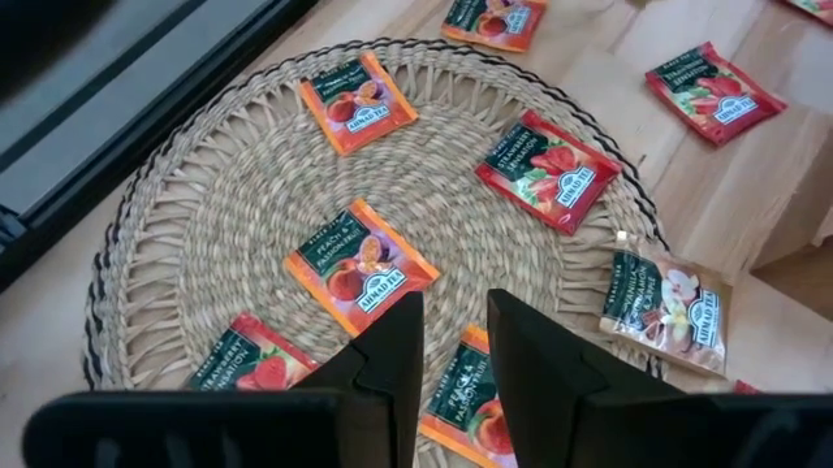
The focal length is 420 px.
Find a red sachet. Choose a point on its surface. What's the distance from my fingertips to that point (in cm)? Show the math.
Where the fingertips would meet: pixel (458, 311), depth ≈ 11.0 cm
Red sachet: pixel (698, 82), depth ≈ 30.5 cm
Forward = object depth − fingertip depth = 30.5 − 11.0 = 19.5 cm
Right of the fingertips ≈ 19.4 cm
Down from the fingertips ≈ -13.3 cm
Straight-line distance = √(forward² + right² + down²) = √(19.5² + 19.4² + (-13.3)²) = 30.6 cm
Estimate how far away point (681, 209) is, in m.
0.272
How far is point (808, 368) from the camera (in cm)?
22.9
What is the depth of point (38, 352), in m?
0.267
